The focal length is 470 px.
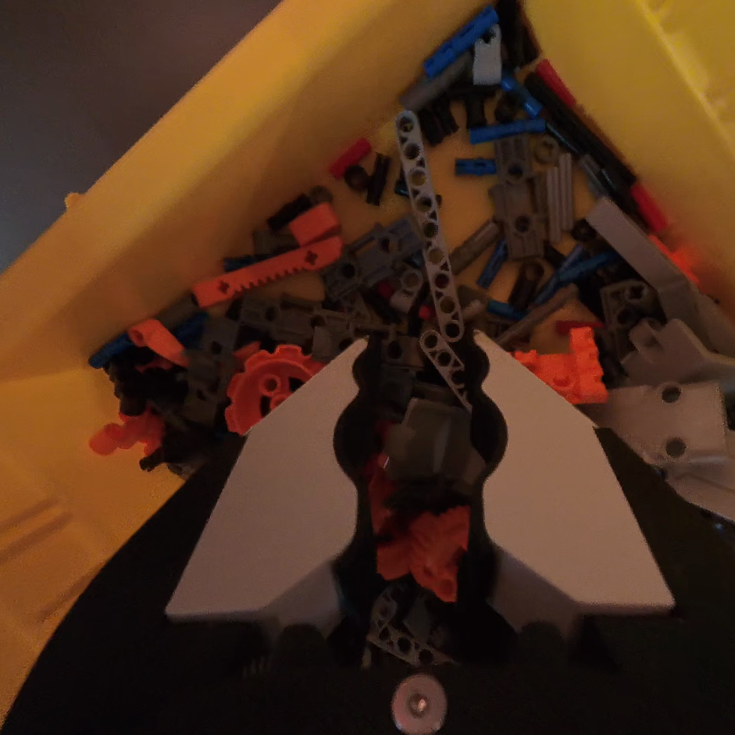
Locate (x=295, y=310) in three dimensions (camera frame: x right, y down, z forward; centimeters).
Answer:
(-2.2, -1.9, 16.0)

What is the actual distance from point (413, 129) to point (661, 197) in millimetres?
78

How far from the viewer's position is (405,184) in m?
0.152

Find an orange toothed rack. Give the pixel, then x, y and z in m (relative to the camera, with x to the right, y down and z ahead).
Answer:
(267, 274), at (-0.031, -0.031, 0.161)

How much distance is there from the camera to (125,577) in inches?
2.84

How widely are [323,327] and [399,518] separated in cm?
6.6

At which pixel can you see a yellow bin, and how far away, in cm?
[715,124], 9.8 cm

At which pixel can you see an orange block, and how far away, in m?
(564, 368), 0.127 m

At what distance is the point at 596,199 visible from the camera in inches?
5.77

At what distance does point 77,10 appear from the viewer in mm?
172

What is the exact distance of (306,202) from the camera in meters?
0.161

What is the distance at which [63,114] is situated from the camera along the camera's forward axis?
0.179 metres

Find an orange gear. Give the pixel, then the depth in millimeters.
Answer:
(264, 386), 153 millimeters

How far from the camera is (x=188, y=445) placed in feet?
0.542

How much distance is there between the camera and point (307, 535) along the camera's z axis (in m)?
0.075

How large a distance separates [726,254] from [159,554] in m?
0.153

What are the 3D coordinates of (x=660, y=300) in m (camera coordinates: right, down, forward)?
(0.089, -0.020, 0.130)
